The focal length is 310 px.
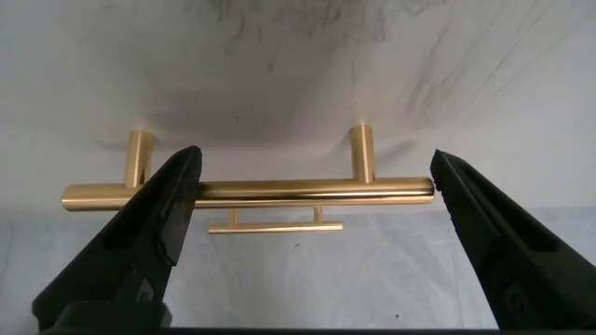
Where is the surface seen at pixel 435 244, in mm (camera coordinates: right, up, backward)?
(239, -134, -524)

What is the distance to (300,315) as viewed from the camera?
490 mm

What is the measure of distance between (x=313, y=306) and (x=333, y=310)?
3.3 centimetres

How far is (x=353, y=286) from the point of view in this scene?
504mm

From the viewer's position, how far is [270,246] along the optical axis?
1.711 feet

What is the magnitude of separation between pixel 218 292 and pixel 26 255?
0.358m

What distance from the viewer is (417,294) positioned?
502mm

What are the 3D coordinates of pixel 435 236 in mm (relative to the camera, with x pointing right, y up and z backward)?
(241, -122, -527)

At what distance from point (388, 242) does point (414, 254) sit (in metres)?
0.048

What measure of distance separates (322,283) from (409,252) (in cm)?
15.8

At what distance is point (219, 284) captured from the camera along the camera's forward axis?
0.509m

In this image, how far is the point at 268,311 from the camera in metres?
0.492

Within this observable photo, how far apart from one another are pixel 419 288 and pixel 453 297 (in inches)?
2.22

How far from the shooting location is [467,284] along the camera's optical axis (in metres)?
0.506

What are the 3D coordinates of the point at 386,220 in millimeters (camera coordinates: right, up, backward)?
(158, -94, -534)

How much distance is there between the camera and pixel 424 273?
51.2 cm

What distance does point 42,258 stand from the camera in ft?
1.760

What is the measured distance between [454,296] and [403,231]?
0.131 metres
